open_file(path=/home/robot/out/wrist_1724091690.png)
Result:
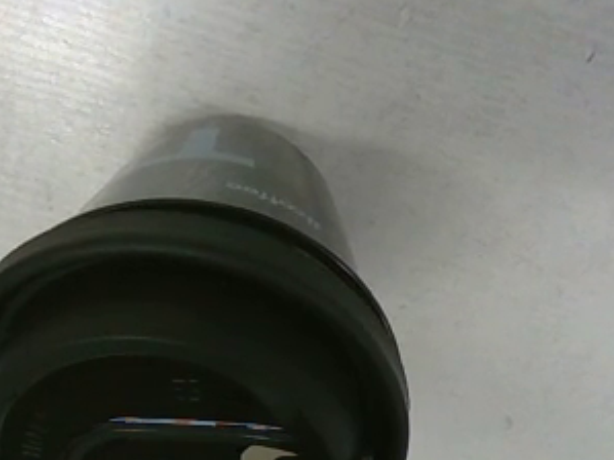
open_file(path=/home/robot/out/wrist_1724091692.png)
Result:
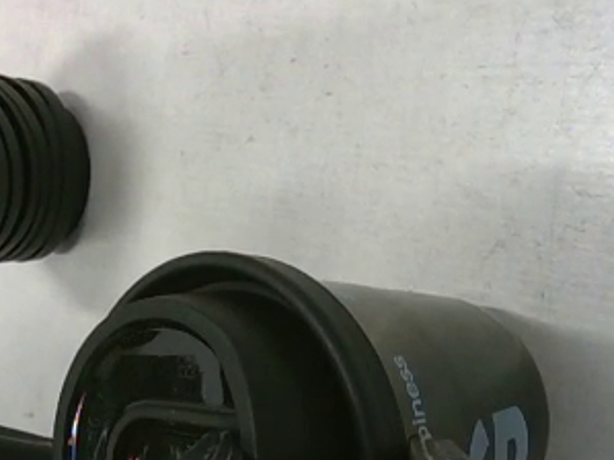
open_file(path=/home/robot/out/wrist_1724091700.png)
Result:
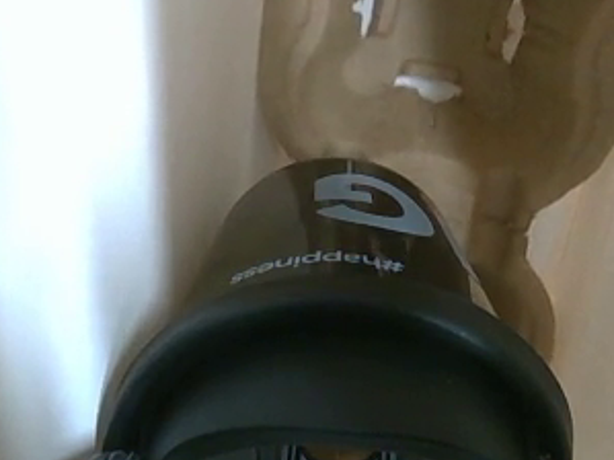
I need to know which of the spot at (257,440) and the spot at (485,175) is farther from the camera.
The spot at (485,175).
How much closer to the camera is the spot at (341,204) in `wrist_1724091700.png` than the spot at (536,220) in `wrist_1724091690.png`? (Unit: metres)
0.085 meters.
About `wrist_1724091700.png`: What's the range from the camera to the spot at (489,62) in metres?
0.208 meters.
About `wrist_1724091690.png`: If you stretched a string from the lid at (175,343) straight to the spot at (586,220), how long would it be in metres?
0.169 meters.
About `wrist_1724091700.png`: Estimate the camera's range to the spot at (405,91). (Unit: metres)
0.211 meters.
